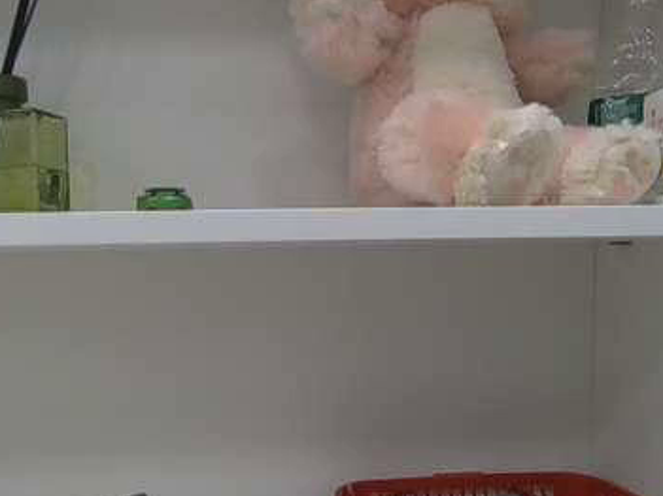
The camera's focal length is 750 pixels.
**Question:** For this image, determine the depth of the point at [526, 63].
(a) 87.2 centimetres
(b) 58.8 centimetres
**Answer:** b

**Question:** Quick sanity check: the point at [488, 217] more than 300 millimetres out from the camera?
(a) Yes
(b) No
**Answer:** a

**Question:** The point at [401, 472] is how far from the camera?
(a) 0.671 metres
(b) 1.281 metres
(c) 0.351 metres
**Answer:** a

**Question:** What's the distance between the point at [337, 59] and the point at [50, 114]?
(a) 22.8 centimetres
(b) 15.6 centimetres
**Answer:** a

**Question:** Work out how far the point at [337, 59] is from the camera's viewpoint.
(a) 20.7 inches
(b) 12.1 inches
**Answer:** a

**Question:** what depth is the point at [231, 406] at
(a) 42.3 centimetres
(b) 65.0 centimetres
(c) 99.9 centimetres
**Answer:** b

